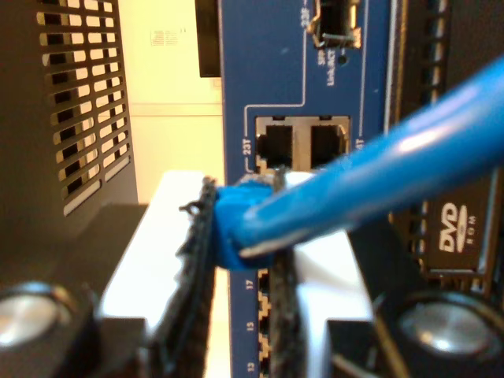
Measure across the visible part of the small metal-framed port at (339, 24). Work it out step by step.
Actual size ~ 1.2 cm
Opposite edges: (309, 24), (357, 24)
Size in the image = 357 - 309 = 48 px
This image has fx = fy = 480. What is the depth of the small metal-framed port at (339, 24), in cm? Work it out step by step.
Distance = focal length * actual size / size in the image = 480 * 1.2 / 48 = 12.0 cm
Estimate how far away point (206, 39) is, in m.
2.520
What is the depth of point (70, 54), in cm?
38.6
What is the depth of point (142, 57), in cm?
238.3
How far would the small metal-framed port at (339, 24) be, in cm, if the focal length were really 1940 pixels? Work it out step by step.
Distance = focal length * actual size / size in the image = 1940 * 1.2 / 48 = 48.5 cm
